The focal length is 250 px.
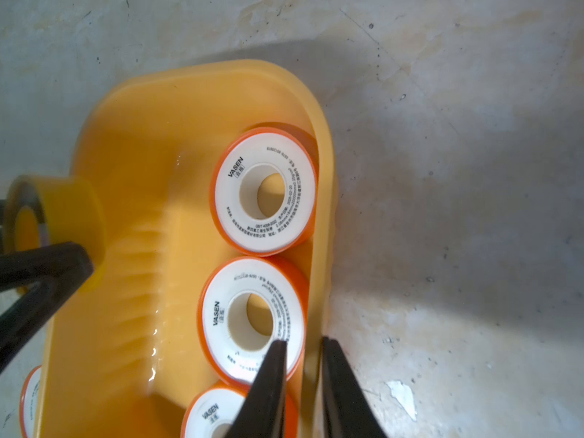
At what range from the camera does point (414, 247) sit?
0.140m

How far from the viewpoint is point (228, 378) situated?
0.461ft

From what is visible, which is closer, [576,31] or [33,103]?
[576,31]

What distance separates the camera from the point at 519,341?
0.399 ft

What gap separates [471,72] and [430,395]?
166 millimetres

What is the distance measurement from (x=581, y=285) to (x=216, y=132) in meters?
0.211

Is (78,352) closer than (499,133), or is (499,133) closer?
(499,133)

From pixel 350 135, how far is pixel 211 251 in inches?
4.71

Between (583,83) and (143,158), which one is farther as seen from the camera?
(143,158)

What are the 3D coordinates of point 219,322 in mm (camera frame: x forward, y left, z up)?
(143, 42, -55)

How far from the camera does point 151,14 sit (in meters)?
0.228

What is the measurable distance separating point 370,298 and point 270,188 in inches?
3.39

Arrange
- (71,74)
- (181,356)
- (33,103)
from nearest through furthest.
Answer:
(181,356), (71,74), (33,103)

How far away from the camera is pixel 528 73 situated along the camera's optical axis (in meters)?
0.125

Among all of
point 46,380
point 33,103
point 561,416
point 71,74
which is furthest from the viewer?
point 33,103

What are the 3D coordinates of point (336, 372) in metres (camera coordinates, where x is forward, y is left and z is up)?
(0.075, -0.013, -0.043)

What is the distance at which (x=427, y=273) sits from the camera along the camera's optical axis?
0.449 feet

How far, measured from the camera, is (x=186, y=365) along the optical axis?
7.15 inches

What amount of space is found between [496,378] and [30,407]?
13.72 inches

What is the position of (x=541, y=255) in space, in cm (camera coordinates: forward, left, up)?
(12.0, -12.3, -1.7)

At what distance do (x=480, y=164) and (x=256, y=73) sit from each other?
124mm

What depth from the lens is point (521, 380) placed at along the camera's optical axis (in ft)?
0.396

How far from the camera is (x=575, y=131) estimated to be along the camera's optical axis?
118 millimetres
